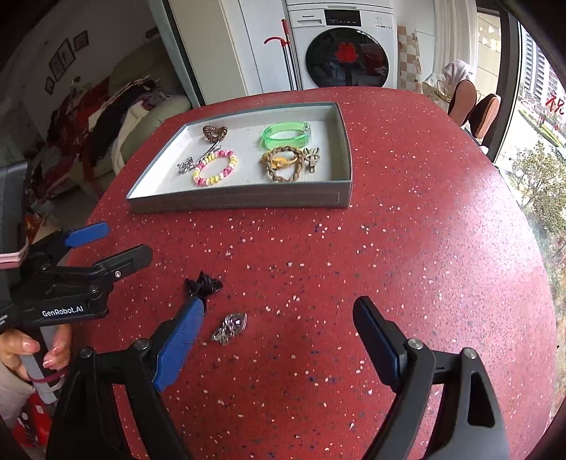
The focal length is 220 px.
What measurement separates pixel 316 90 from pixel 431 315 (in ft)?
1.71

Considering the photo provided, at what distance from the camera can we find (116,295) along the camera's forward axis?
206mm

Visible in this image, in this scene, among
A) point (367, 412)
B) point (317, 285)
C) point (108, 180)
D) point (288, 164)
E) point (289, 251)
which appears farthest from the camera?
point (108, 180)

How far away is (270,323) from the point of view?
164mm

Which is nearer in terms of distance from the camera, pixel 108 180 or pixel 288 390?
pixel 288 390

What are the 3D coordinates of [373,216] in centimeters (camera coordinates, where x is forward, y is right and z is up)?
(20.2, 9.6, 2.5)

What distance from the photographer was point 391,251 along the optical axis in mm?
177

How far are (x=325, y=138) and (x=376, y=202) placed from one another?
0.464ft

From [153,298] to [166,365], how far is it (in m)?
0.16

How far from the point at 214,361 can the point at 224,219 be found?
148 mm

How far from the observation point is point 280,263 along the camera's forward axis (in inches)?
7.59

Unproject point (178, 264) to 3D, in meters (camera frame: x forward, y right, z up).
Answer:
(0.214, -0.104, -0.024)

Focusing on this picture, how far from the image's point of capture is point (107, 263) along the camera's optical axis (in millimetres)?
118

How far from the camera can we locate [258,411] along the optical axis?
0.12m

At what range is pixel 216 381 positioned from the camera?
14.2 centimetres

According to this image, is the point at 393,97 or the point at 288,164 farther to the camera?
the point at 393,97

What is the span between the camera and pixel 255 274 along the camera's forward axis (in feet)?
0.63
